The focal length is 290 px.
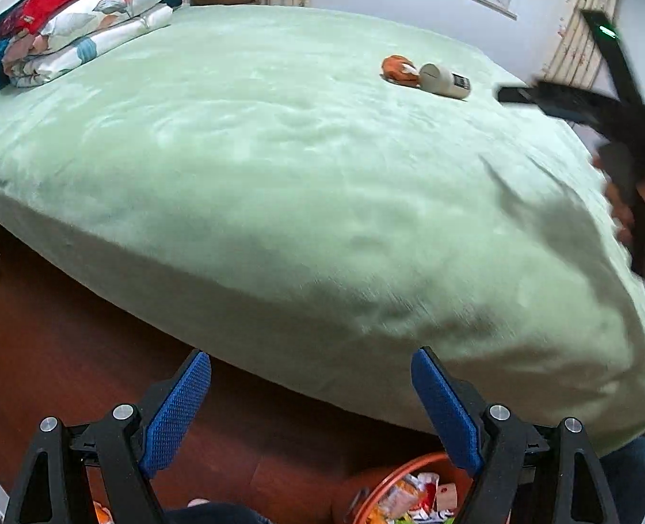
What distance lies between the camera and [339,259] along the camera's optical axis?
0.551 ft

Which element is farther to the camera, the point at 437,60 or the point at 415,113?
the point at 437,60

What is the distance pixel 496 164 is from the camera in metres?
0.235

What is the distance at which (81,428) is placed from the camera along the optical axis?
57 mm

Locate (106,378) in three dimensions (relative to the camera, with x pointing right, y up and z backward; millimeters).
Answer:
(-512, -270, -517)

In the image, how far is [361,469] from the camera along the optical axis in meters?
0.486

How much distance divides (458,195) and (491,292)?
0.074 m

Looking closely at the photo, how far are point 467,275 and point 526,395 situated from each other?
0.439 ft

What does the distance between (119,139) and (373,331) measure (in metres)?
0.269

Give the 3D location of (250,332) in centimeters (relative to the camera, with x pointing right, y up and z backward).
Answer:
(-5.7, -5.5, -22.4)

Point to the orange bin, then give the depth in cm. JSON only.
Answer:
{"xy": [360, 506], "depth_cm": 25.4}

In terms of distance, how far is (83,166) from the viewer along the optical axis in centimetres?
19.3

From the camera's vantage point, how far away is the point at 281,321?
0.198 metres

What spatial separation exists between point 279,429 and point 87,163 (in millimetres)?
552

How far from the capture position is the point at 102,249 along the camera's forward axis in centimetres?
20.9

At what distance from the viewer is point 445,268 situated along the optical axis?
0.534 feet

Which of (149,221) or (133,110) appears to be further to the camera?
(133,110)

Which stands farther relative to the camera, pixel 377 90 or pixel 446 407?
pixel 377 90
